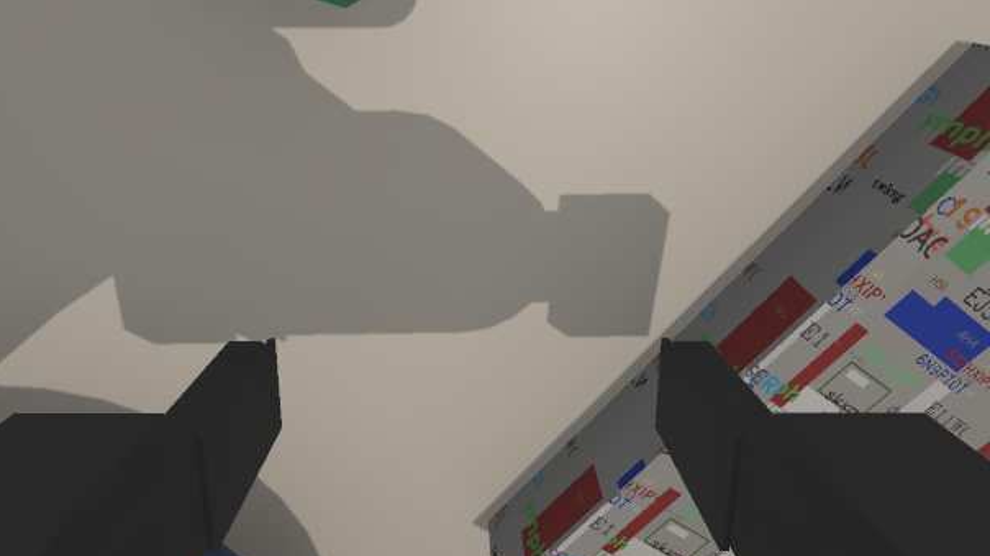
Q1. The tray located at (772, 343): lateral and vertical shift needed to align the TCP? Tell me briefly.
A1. Shift 0.053 m to the right and 0.004 m up.

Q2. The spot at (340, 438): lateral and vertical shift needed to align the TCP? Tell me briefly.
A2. Shift 0.029 m to the left and 0.030 m down.

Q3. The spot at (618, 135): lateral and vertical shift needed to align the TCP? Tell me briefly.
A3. Shift 0.027 m to the right and 0.039 m up.

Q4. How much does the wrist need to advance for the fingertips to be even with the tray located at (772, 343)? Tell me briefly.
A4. The tray located at (772, 343) is 0.006 m ahead.

